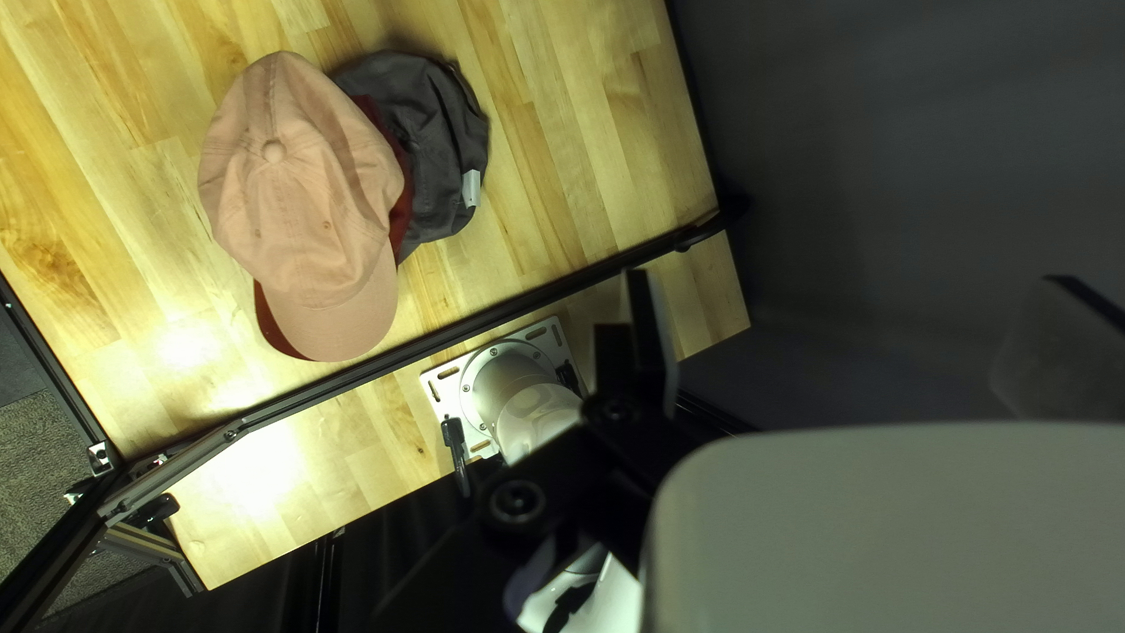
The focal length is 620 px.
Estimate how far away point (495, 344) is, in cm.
71.7
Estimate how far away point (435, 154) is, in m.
0.627
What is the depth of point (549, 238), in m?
0.745
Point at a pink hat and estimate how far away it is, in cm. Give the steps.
Location: (299, 166)
Opposite edges: (236, 259), (391, 149)
Span in pixels = √((391 − 236)² + (259 − 149)²) = 190 px
Physical span ≈ 16.6 cm
Distance = focal length × physical span ÷ span in pixels = 620 × 16.6 ÷ 190 = 54.2 cm
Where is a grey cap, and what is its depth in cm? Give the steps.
Location: (416, 87)
Opposite edges: (391, 50), (458, 231)
Span in pixels = √((458 − 391)² + (231 − 50)²) = 193 px
Physical span ≈ 18.7 cm
Distance = focal length × physical span ÷ span in pixels = 620 × 18.7 ÷ 193 = 60.1 cm
